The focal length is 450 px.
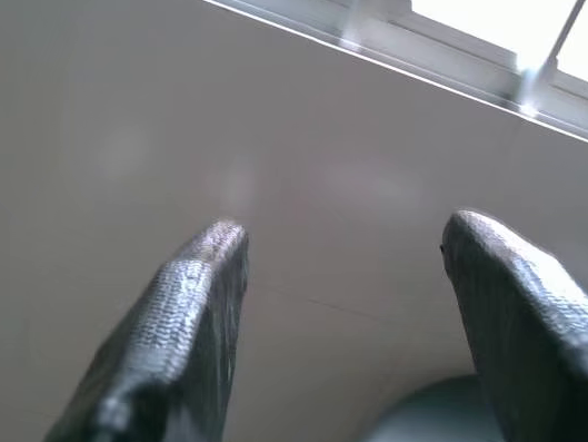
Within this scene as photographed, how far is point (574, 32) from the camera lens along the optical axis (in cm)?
42.6

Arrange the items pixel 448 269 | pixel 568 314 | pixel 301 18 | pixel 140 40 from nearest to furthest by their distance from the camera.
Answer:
1. pixel 568 314
2. pixel 448 269
3. pixel 140 40
4. pixel 301 18

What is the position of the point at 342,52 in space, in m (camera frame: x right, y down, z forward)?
(0.040, -0.136, 0.359)

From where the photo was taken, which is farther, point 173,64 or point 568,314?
point 173,64

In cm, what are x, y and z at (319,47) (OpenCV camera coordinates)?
(2.1, -14.0, 35.6)

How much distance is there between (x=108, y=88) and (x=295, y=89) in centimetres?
15.1

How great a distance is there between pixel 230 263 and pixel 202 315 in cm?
1.9

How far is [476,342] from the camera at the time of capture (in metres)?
0.087

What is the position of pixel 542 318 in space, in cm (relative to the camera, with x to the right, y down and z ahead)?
(3.5, 1.4, 6.3)

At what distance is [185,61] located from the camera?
1.170 feet

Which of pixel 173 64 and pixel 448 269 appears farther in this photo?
pixel 173 64

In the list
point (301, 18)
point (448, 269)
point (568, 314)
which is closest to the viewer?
point (568, 314)

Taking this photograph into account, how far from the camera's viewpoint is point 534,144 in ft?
1.292

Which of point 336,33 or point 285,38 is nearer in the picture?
point 285,38

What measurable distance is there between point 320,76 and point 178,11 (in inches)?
4.76

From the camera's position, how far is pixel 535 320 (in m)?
0.064

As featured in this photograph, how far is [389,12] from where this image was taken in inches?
16.89

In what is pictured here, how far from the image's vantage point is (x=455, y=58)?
17.58 inches

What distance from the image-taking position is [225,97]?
1.206 ft

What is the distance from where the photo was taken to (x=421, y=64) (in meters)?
0.446

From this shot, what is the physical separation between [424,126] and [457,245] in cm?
30.9

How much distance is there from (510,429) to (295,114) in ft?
1.077

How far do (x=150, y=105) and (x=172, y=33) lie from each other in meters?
0.060
